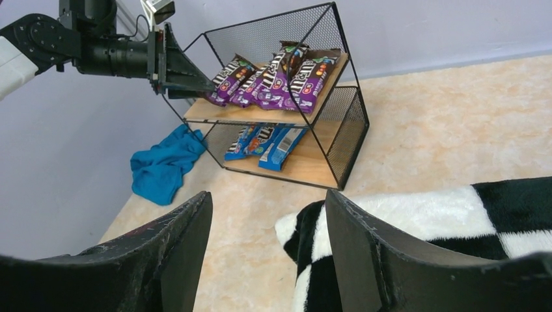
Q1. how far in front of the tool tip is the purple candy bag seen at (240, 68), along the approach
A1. Close to 37.7 cm.

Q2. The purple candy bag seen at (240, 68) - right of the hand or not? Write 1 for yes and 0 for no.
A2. 0

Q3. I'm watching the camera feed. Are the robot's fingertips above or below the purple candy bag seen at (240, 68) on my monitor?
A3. In the picture, the robot's fingertips are below the purple candy bag seen at (240, 68).

